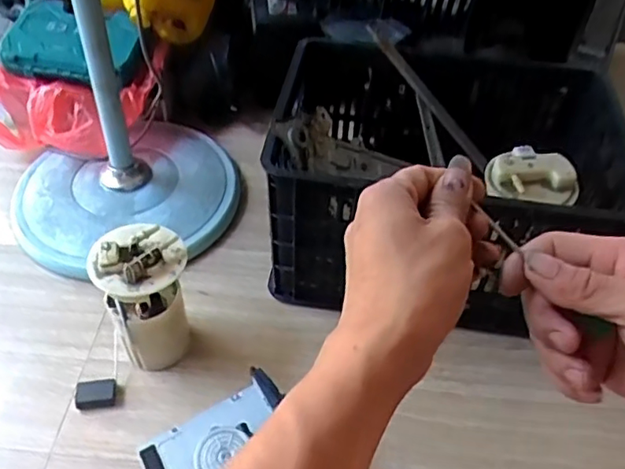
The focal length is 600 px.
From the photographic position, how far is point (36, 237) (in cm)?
97.0

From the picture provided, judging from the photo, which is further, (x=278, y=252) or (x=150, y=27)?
(x=150, y=27)

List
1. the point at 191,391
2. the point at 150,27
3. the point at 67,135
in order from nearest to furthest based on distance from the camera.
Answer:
the point at 191,391 → the point at 67,135 → the point at 150,27

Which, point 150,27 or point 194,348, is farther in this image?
point 150,27

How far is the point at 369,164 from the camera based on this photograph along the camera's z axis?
85.2 centimetres

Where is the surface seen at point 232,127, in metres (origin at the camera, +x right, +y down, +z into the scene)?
(-0.158, -0.211, 1.178)

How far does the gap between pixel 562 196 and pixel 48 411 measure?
74.8 cm

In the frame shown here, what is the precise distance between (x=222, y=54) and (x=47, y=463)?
0.751 m

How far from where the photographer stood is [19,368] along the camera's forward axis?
2.841 feet

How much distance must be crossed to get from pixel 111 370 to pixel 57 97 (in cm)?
47.5

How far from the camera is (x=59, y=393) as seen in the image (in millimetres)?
841

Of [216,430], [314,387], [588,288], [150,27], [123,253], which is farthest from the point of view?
[150,27]

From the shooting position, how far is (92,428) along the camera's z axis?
2.627ft

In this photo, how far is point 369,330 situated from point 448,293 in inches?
1.77

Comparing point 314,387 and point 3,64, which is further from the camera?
point 3,64

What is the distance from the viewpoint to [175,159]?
3.525 ft

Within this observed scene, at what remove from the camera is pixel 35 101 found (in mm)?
1009

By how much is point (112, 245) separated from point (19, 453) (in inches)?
12.51

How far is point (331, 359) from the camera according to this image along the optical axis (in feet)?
0.888

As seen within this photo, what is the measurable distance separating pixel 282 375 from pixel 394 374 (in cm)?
59.0

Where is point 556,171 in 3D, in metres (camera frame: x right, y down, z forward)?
(0.315, -0.081, 0.771)

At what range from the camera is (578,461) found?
798 millimetres

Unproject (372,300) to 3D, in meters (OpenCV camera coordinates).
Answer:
(0.029, 0.032, 0.291)
